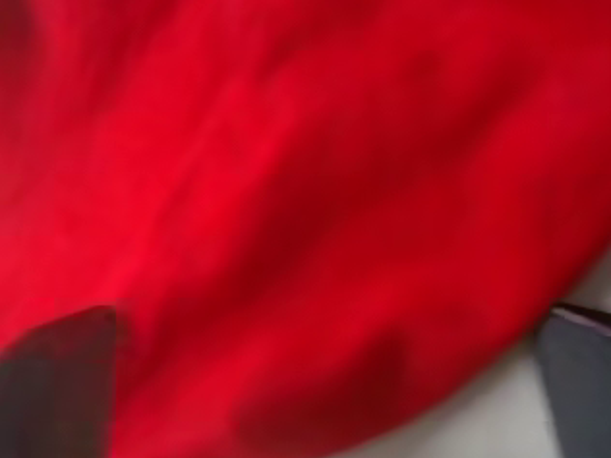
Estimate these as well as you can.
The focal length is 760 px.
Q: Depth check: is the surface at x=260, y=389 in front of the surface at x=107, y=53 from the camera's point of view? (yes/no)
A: yes
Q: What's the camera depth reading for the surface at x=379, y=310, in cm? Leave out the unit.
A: 10.5
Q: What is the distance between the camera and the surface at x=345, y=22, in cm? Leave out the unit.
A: 11.4
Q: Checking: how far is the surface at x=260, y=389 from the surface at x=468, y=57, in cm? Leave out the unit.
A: 5.4
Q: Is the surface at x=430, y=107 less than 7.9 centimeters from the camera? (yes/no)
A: no
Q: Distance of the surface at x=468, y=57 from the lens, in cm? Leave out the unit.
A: 10.4
